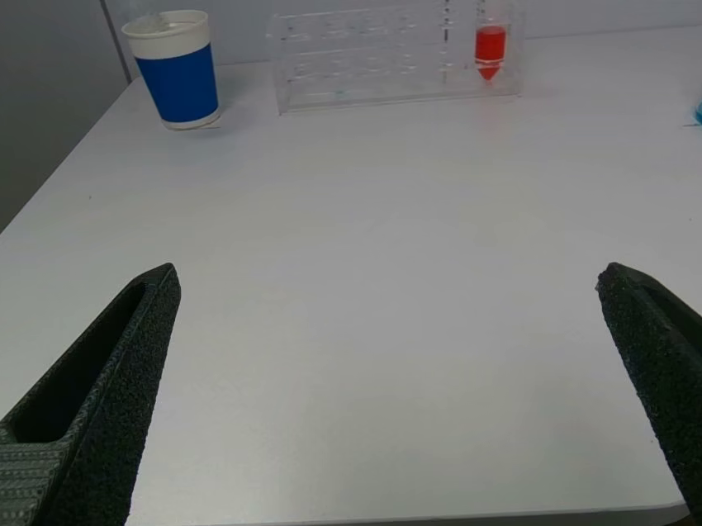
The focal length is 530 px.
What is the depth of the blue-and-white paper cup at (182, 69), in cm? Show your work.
Physical size ≈ 6.8 cm
Edge pixels: (141, 75), (214, 65)
Size in the image = √((214 − 141)² + (75 − 65)²) = 74 px
Depth = focal length × physical size ÷ size in the image = 530 × 6.8 ÷ 74 = 48.7 cm
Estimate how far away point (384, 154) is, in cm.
46.0
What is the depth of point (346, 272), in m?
0.34
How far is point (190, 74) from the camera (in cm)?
49.7
